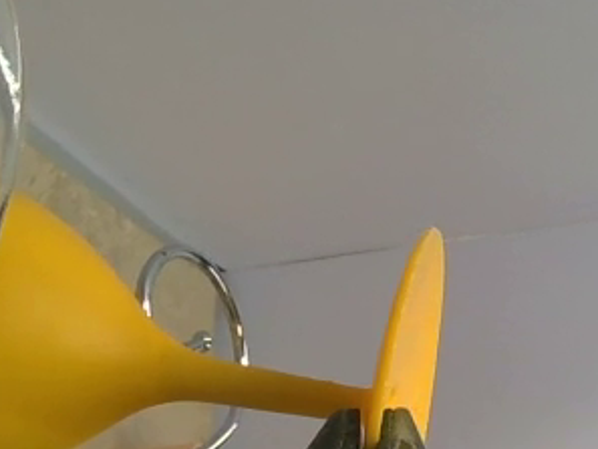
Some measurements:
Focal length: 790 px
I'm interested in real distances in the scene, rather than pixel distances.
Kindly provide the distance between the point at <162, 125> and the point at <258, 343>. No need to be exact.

Around 371 mm, point to point.

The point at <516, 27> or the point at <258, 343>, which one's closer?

The point at <516, 27> is closer.

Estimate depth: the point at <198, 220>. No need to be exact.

Somewhere near 938 mm.

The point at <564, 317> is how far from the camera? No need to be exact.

That's 904 mm.

